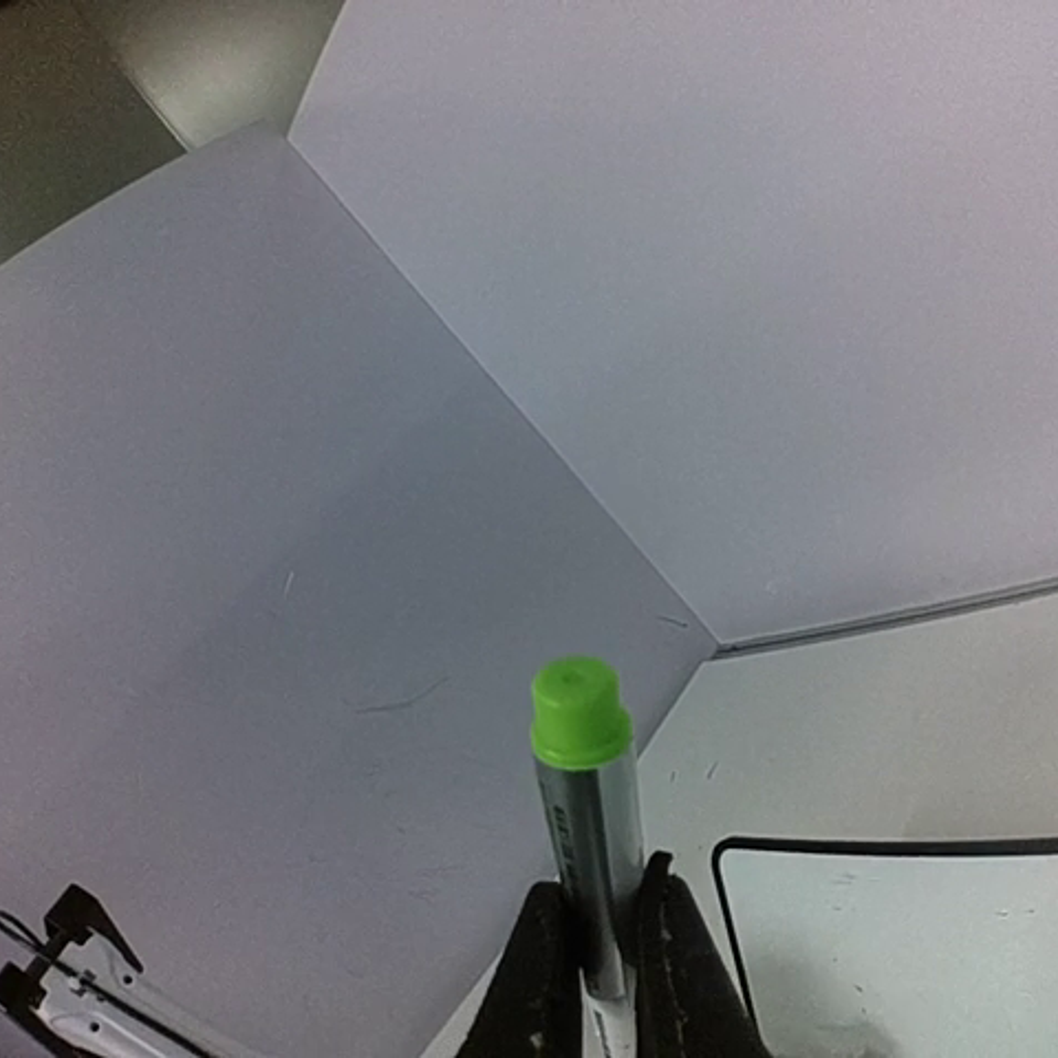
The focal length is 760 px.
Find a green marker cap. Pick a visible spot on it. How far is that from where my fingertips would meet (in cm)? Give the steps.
Where the fingertips would meet: at (619, 911), depth ≈ 9.4 cm
Green marker cap: at (583, 728), depth ≈ 7.6 cm
Forward = object depth − fingertip depth = 7.6 − 9.4 = -1.8 cm
Right of the fingertips ≈ -0.4 cm
Down from the fingertips ≈ -3.1 cm
Distance = √(forward² + right² + down²) = √((-1.8)² + (-0.4)² + (-3.1)²) = 3.6 cm
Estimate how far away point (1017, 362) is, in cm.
54.7
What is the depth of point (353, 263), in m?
0.904
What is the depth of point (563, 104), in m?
0.635
